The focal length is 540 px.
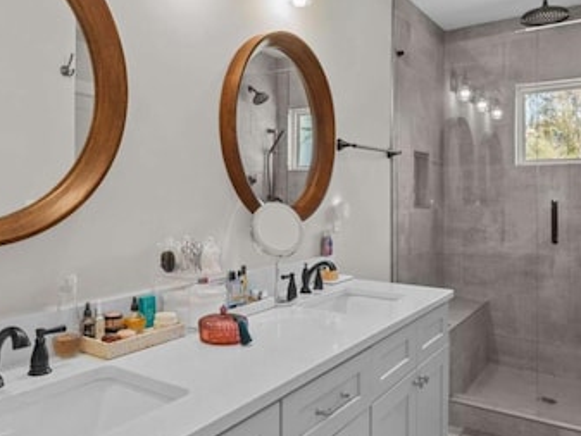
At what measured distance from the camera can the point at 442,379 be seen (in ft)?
7.29

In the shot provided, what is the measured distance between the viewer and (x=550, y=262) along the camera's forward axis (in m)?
3.52

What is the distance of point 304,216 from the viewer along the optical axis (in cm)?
235

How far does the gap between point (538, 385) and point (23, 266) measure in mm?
3128

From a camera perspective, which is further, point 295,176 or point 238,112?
point 295,176

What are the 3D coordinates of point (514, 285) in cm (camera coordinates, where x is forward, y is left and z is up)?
(363, -143, -43)

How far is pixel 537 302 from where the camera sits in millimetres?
3570

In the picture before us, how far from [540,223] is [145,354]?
2910 mm

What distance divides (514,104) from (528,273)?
1.08 metres

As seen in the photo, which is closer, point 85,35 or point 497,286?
point 85,35

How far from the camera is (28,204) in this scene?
1.29 metres

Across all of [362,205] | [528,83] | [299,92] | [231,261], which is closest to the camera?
[231,261]

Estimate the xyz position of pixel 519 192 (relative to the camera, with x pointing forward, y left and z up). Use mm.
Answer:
(3574, -1455, 173)

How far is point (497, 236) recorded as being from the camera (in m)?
3.69

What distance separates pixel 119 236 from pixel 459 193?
2.83m

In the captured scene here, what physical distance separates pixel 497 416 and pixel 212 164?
7.06 feet

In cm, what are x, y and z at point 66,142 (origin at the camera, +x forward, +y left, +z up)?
(138, 59, 20)

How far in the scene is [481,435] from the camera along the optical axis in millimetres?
3014

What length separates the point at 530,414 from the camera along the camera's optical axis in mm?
2990

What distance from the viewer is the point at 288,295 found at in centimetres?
203

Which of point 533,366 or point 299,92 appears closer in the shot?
point 299,92

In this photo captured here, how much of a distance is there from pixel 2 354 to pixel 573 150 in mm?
3301

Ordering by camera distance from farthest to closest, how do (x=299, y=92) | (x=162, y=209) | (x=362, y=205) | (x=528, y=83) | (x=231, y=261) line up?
(x=528, y=83)
(x=362, y=205)
(x=299, y=92)
(x=231, y=261)
(x=162, y=209)
